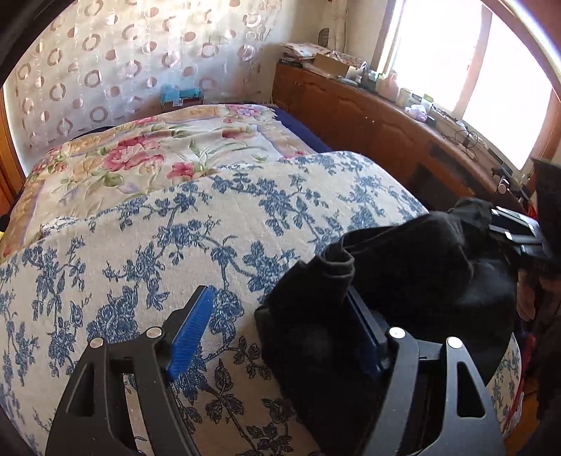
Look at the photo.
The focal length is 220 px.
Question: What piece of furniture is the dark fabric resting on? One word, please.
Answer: Bed

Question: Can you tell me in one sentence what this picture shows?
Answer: A crumpled piece of black fabric lies on a bed with flowery covers, with dark gripper fingers reaching in from the bottom of the view.

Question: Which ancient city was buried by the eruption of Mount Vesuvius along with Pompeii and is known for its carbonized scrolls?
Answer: That city was Herculaneum.

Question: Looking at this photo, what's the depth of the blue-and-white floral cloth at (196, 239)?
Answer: roughly 156 millimeters

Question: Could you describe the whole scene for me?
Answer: A bed covered in a pale sheet with a dark floral print fills most of the view, with a pink-flowered cover folded near a pale, padded headboard. A black garment is bunched up on the right, where another dark gripper and part of a hand can be seen at the edge. Behind the bed, a brown wooden cabinet with clutter on top stands beside a bright window.

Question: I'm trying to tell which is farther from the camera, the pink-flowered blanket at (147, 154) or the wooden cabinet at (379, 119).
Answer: the wooden cabinet

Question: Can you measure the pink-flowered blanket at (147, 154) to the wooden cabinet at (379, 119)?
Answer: roughly 1219 millimeters

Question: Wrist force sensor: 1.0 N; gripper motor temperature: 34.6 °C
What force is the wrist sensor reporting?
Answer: The wrist sensor is reporting a force of 1.0 N.

